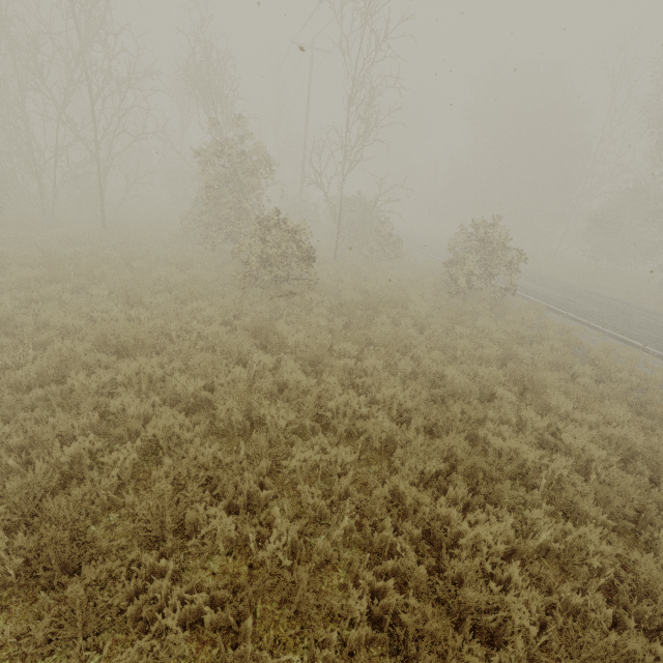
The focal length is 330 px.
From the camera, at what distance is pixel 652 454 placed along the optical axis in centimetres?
550

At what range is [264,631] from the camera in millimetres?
3031

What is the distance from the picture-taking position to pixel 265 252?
1037cm

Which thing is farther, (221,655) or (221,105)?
(221,105)

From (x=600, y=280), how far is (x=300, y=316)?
22818 mm

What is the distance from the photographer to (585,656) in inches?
117

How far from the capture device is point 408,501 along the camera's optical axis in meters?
3.92

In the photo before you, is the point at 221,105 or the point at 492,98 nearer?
the point at 221,105

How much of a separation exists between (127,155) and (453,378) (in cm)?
3123

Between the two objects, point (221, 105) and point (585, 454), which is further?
point (221, 105)

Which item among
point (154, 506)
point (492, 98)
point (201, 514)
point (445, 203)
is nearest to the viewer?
point (154, 506)

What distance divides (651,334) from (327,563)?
14.8 metres

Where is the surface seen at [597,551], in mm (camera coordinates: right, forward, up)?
(3216, 4012, -2664)

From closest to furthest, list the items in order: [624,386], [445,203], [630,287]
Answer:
[624,386] < [630,287] < [445,203]

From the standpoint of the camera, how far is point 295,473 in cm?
446

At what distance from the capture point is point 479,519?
4031mm

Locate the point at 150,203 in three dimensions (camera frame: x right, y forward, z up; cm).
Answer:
(-1421, 2606, 1006)

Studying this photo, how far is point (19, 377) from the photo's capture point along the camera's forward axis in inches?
203

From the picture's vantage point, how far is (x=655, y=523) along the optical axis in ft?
14.7

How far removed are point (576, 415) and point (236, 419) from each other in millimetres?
6267

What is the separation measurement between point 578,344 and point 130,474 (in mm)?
11813
